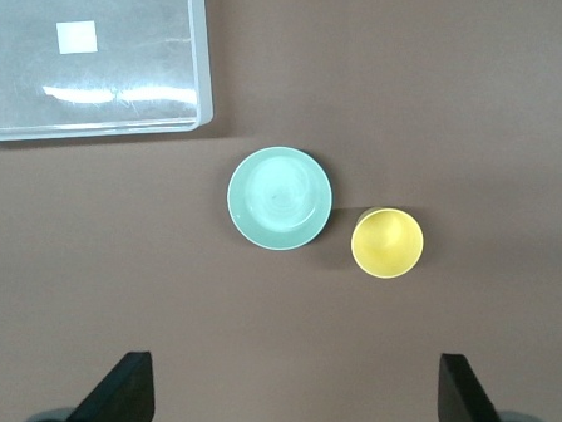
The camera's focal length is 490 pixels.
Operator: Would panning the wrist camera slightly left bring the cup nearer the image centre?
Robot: no
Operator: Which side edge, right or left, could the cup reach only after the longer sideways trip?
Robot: left
